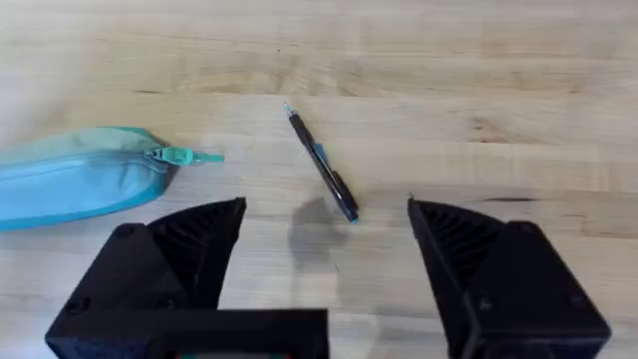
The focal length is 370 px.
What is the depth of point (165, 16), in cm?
41.8
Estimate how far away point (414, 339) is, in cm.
36.5
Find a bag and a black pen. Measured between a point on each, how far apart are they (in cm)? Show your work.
Bag: pixel (85, 174), depth ≈ 31.7 cm
Black pen: pixel (337, 187), depth ≈ 37.7 cm
Offset across the image ≈ 22.2 cm
Depth offset = 37.7 − 31.7 = 6.0 cm
Total distance = √(offset across the image² + depth offset²) = √(22.2² + 6.0²) = 23.0 cm
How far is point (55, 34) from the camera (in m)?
0.425
